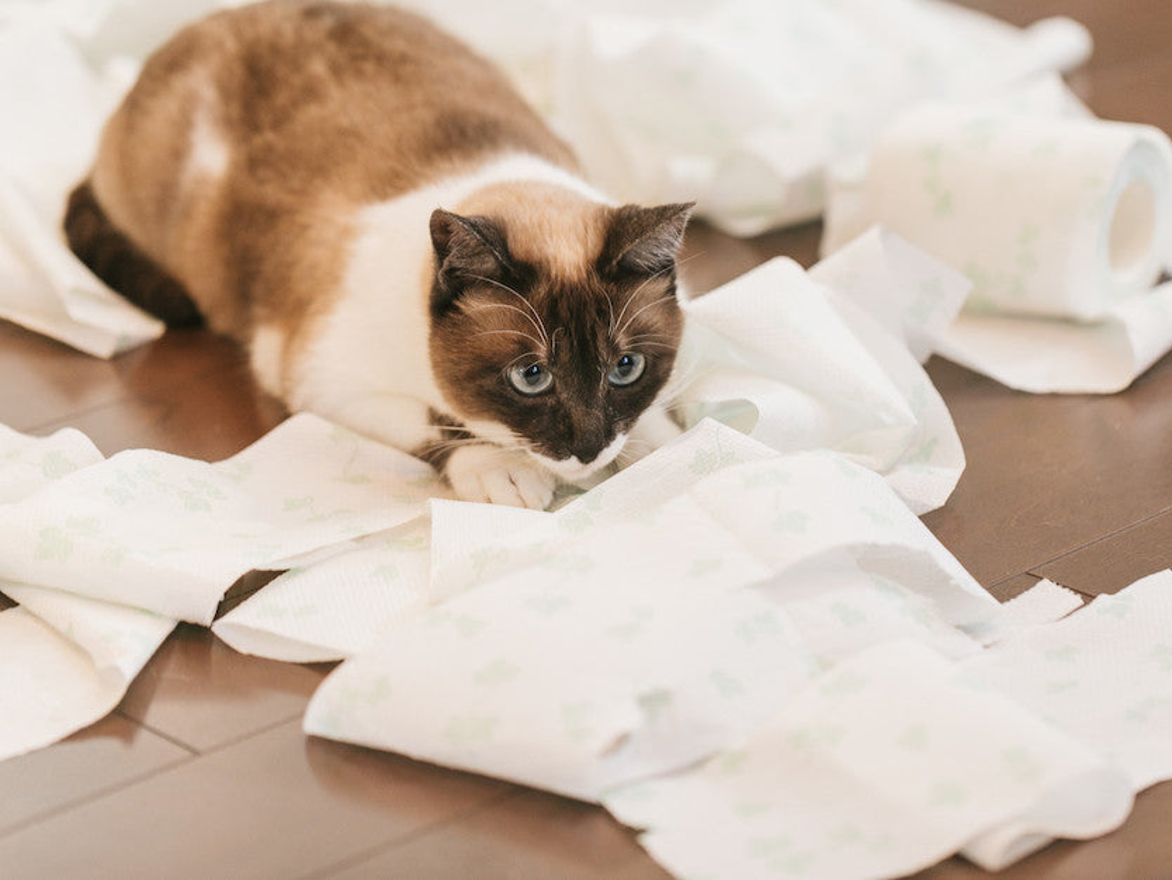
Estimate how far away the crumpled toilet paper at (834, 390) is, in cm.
138.1
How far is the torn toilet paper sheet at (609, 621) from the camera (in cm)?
122.6
